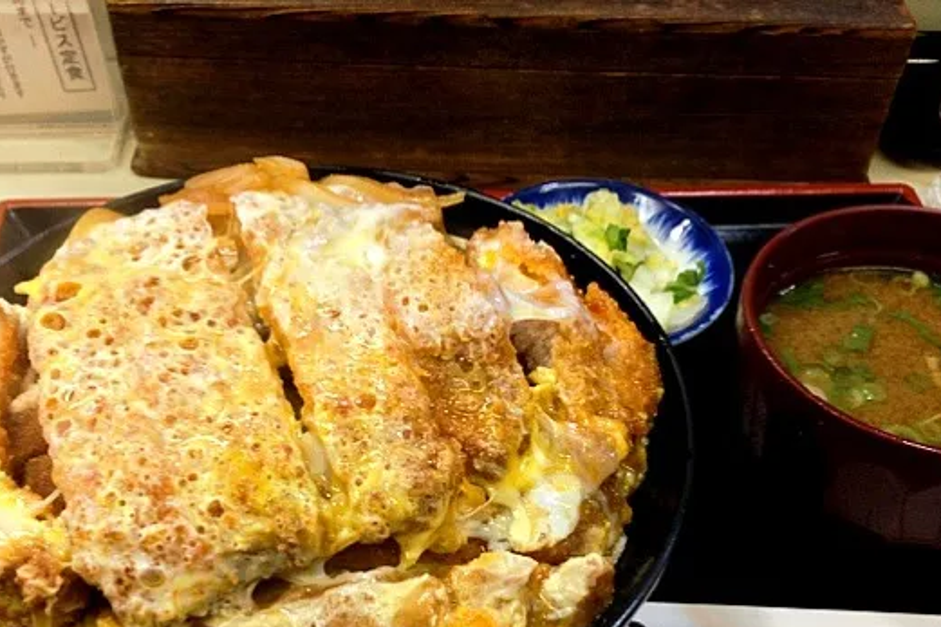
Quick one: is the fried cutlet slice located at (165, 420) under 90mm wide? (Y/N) Y
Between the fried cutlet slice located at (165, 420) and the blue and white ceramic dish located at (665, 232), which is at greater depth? The blue and white ceramic dish.
